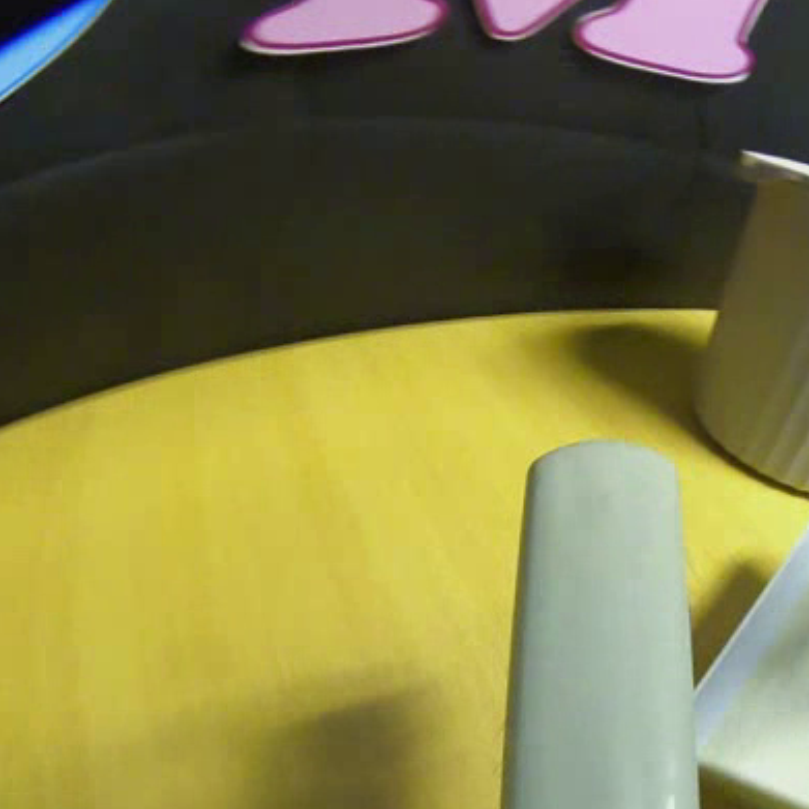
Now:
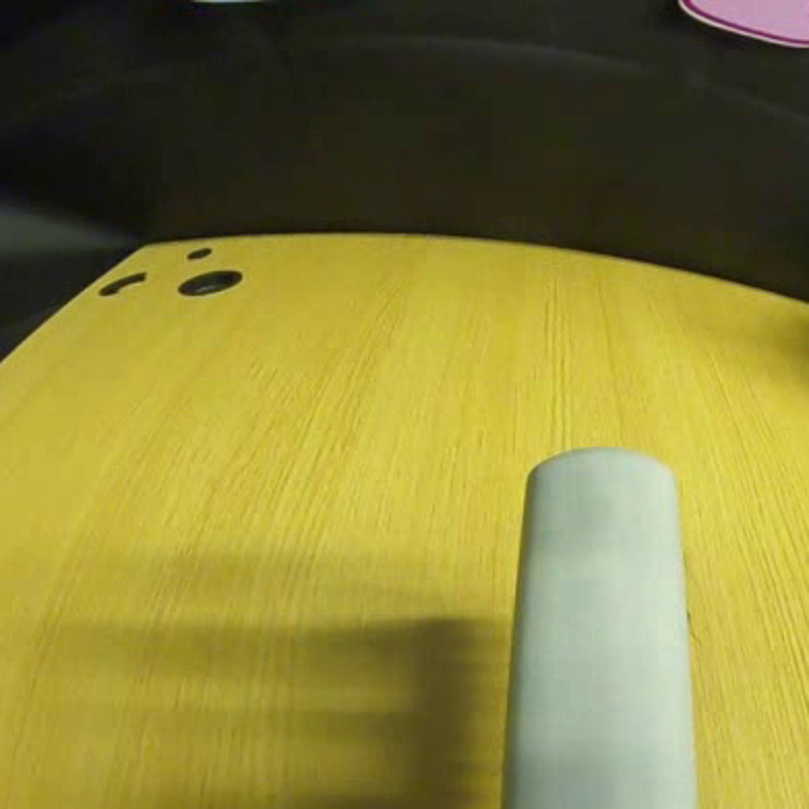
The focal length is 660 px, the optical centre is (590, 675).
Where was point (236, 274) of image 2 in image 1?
out of view
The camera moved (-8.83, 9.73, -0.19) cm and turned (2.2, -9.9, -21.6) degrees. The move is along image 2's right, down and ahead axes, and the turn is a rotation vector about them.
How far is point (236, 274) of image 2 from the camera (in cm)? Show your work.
Match in image 1: out of view, so can't triangulate
Depth ≈ 37.6 cm
